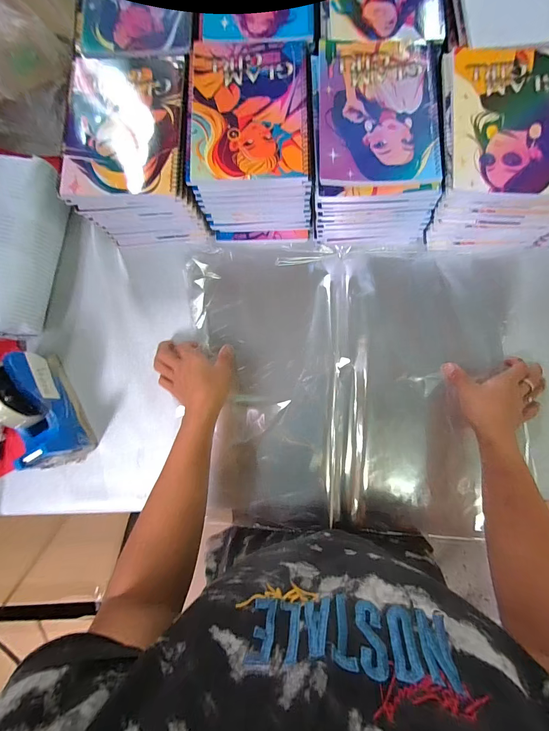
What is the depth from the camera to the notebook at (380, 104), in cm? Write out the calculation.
Edge pixels: (381, 42), (380, 185)
Physical size parallel to the image plane ≈ 17.9 cm
Size in the image = sqrt((381 - 380)^2 + (185 - 42)^2) = 143 px
Focal length ≈ 310 px
Distance = focal length * physical size / size in the image = 310 * 17.9 / 143 = 38.8 cm
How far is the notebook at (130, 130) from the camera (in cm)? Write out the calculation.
Edge pixels: (122, 57), (122, 195)
Physical size parallel to the image plane ≈ 18.2 cm
Size in the image = 195 - 57 = 138 px
Distance = focal length * physical size / size in the image = 310 * 18.2 / 138 = 40.9 cm
